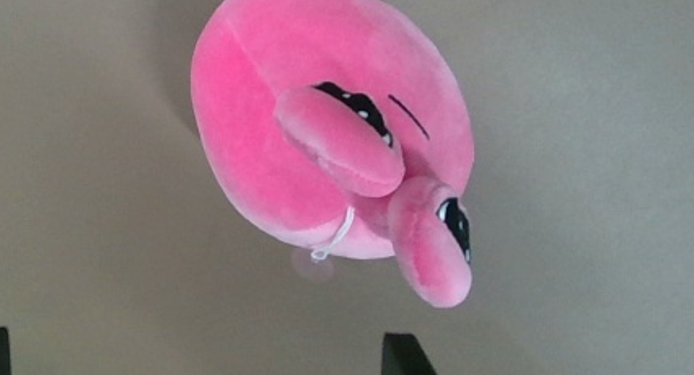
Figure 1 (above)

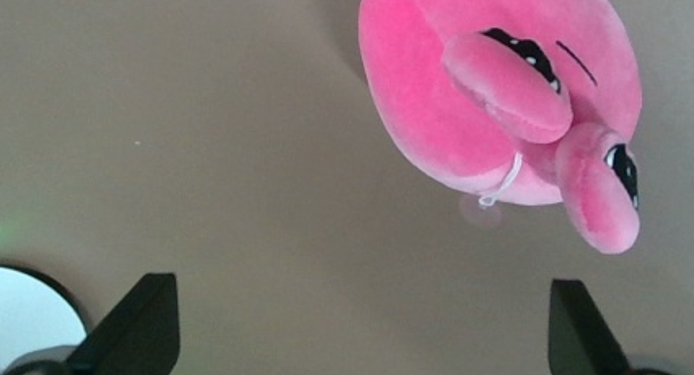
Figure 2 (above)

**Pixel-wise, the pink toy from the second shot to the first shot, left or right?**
left

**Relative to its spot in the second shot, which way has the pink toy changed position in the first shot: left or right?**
left

